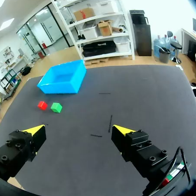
**Question:** Which one is more in the foreground, the blue plastic box at (x=62, y=76) or the green cube at (x=56, y=107)?
**Answer:** the green cube

**Question:** Range to the point at (x=103, y=165)? No need to be exact.
**Answer:** 20 cm

**Question:** The point at (x=73, y=28) or the small red cube at (x=42, y=105): which one is nearer the camera?
**Answer:** the small red cube at (x=42, y=105)

**Question:** Camera-to-point at (x=89, y=34) range? No need to be exact.
**Answer:** 135 cm

**Question:** Guess how far the point at (x=85, y=89) is from the lens. No need to be exact.
**Answer:** 40 cm

